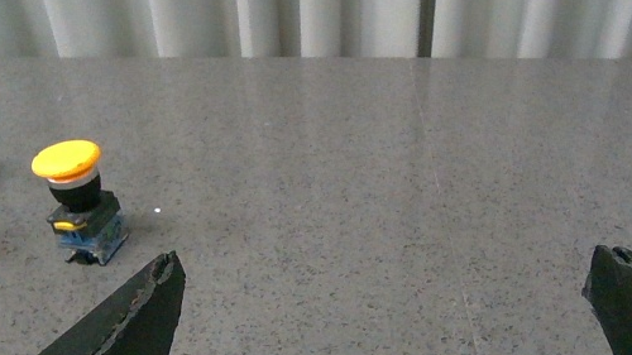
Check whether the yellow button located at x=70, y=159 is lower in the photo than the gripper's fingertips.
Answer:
No.
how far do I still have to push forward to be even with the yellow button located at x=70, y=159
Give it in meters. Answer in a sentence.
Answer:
The remaining forward travel before the fingers are even with the yellow button located at x=70, y=159 is 0.183m.
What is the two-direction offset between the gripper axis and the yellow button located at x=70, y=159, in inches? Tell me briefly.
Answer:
You'd move 6.5in left and 3.4in down.
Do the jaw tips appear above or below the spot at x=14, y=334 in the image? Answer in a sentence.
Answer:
The jaw tips appear above the spot at x=14, y=334 in the image.
